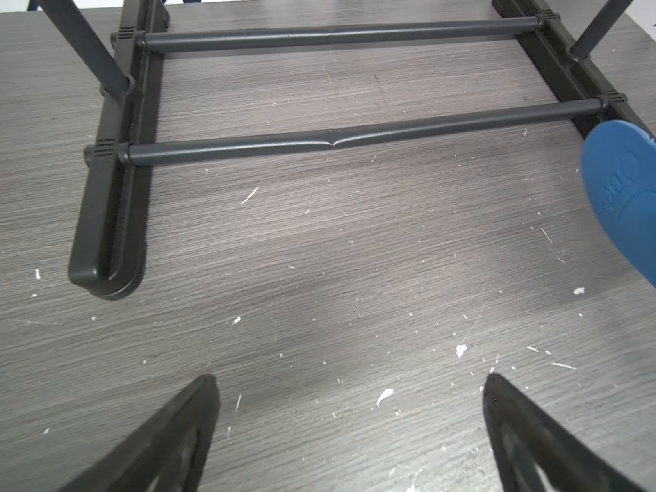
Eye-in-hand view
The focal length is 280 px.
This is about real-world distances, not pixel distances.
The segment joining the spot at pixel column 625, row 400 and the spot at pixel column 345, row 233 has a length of 0.267 m.
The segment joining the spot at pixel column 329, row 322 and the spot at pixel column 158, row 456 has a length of 0.171 m.
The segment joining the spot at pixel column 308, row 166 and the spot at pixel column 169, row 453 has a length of 0.259 m.
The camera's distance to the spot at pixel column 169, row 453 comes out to 0.078 m.
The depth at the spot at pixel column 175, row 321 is 0.236 m.
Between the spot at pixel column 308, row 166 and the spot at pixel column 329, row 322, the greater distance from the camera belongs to the spot at pixel column 308, row 166.
